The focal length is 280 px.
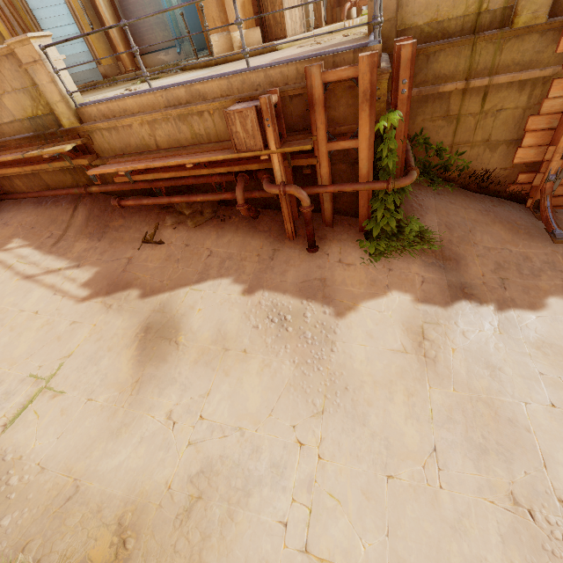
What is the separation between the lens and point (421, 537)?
2.92 meters

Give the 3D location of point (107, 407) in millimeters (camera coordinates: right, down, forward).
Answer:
(-2500, 1817, 4051)

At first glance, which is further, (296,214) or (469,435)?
(296,214)

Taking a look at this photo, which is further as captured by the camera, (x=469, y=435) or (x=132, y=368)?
(x=132, y=368)

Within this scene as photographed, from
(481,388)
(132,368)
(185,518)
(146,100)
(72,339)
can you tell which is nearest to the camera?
(185,518)

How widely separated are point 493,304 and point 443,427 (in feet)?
7.75

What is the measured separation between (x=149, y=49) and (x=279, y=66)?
10209mm

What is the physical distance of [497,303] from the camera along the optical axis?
473cm

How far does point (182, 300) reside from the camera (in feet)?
17.4

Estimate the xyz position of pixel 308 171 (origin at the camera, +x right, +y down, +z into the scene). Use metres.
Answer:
(0.52, -2.13, 5.47)

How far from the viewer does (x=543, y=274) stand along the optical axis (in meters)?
5.05

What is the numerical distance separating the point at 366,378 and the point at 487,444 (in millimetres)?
1553

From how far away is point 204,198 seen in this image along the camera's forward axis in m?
6.06

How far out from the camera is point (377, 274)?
17.2 feet

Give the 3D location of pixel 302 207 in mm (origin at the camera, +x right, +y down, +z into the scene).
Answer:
(373, -1343, 5086)

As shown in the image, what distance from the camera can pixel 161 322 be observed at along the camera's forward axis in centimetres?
502

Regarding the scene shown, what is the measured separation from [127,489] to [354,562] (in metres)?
2.63

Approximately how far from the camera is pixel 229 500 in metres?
3.22

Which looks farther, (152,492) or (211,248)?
(211,248)

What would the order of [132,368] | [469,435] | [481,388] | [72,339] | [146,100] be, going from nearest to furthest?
[469,435] → [481,388] → [132,368] → [72,339] → [146,100]

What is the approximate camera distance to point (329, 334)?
459 centimetres

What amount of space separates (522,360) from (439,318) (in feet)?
3.86

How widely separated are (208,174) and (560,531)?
722 cm
